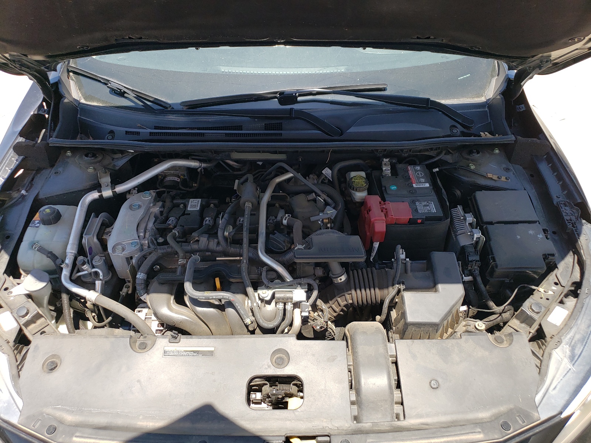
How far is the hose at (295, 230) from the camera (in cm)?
120.8
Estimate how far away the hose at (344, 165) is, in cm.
132.5
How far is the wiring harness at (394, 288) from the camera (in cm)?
115.2
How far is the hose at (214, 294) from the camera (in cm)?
113.2
